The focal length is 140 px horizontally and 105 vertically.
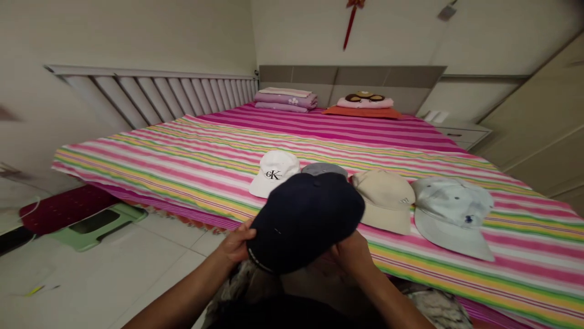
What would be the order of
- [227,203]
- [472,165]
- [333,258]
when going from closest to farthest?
[333,258] → [227,203] → [472,165]

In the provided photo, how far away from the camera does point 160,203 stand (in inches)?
27.01

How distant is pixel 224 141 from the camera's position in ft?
2.762

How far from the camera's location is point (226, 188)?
509 millimetres

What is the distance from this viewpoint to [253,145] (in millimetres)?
804

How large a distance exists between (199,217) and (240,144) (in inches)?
20.21

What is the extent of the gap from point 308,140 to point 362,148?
1.027 feet

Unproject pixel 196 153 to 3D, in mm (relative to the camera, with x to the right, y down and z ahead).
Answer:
(-443, -84, 714)

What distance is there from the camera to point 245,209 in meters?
0.456

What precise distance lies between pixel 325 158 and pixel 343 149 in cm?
18.2

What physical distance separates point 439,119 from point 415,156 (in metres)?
1.515

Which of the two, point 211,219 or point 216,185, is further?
point 211,219

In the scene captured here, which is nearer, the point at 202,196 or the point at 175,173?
the point at 202,196

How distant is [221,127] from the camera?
106.6 cm

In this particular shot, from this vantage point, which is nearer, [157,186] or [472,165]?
[157,186]

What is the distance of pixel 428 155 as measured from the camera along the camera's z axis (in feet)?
2.509

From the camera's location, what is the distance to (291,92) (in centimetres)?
153.4

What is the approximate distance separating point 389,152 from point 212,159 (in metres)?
0.914

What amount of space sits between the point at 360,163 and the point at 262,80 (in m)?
2.085

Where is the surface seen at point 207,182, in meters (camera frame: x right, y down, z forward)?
(-0.290, 0.080, 0.532)

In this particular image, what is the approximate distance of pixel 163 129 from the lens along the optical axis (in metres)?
0.943

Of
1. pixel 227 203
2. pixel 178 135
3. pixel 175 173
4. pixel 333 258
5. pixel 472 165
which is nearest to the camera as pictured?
pixel 333 258

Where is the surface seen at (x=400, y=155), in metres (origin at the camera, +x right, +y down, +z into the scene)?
(0.603, -0.074, 0.748)
